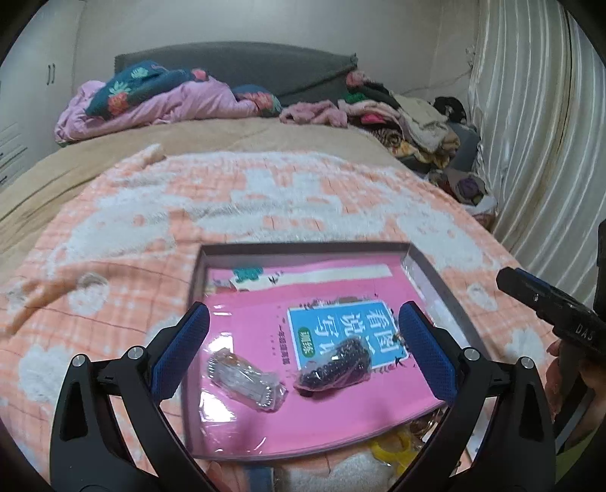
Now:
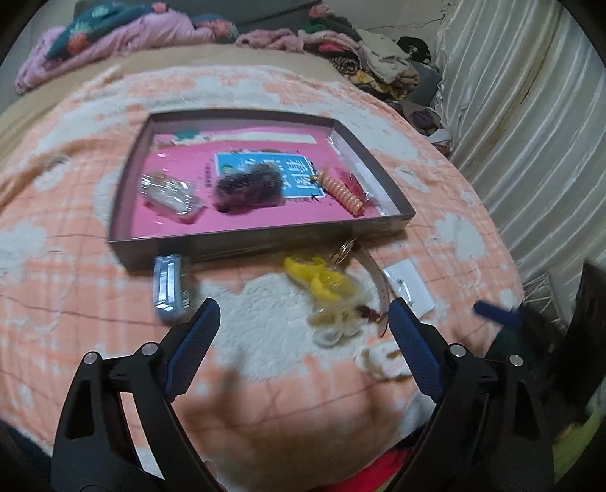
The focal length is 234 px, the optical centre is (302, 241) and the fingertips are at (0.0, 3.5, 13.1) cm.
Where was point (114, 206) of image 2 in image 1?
[183, 398]
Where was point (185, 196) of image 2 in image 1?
[264, 385]
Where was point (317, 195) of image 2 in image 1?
[401, 357]
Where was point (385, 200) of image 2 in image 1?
[464, 346]
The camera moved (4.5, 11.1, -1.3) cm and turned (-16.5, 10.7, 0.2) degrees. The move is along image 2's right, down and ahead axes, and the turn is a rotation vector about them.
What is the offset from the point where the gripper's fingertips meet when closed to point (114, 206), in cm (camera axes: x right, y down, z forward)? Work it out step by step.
In image 1: (183, 398)
Lens distortion: too large to triangulate
Estimated depth ~ 14.2 cm
Right of the camera ~ -15.2 cm
Down from the camera ~ -2.8 cm
From the fingertips = (right, down, depth) - fingertips = (-15.2, -2.8, 14.2) - (0.0, 3.5, 13.1) = (-15.2, -6.3, 1.1) cm
Would the fingertips close on that exact spot? no
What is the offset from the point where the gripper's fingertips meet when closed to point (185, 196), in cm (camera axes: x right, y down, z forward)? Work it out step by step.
In image 1: (264, 385)
Lens distortion: too large to triangulate
Estimated depth ~ 19.1 cm
Right of the camera ~ -10.7 cm
Down from the camera ~ -4.1 cm
From the fingertips = (right, down, depth) - fingertips = (-10.7, -4.1, 19.1) - (0.0, 3.5, 13.1) = (-10.7, -7.6, 6.0) cm
Would the fingertips close on that exact spot? no
